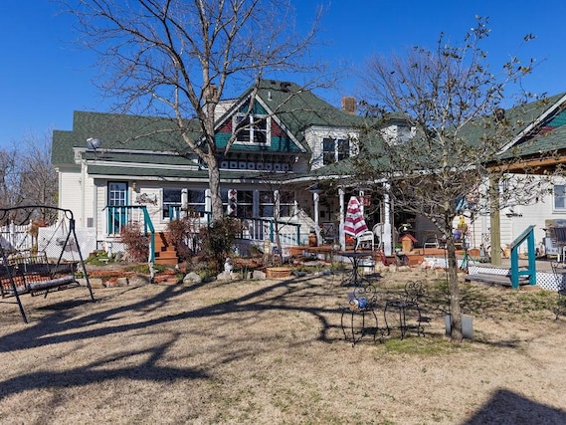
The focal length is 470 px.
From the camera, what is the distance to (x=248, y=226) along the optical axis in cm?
1870

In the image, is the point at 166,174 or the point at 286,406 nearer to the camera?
the point at 286,406

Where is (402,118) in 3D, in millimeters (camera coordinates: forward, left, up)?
(7833, -2011, 1575)

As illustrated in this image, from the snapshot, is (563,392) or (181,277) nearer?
(563,392)

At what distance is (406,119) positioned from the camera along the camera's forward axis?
24.2ft

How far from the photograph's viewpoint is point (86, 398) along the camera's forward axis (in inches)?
185

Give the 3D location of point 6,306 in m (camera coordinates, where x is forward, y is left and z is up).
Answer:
(9.66, 5.71, -1.93)

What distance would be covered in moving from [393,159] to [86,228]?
16.1m

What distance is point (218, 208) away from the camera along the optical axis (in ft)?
52.5

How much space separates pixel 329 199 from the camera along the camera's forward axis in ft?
73.0

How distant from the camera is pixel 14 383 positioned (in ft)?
16.7

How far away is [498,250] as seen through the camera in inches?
498

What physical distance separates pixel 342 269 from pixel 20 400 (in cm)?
1081

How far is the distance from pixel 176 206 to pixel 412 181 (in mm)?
14864

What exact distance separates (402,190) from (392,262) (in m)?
8.79

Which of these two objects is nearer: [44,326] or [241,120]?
[44,326]

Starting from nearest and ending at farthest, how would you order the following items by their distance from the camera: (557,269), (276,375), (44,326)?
(276,375), (44,326), (557,269)

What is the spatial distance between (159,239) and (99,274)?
276cm

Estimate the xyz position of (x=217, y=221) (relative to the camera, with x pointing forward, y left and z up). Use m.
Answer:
(13.46, 1.89, -0.26)

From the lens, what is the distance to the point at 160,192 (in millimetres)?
20076

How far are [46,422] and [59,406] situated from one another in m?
0.34

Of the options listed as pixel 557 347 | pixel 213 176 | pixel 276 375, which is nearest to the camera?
pixel 276 375

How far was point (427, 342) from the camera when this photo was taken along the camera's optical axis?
21.0ft
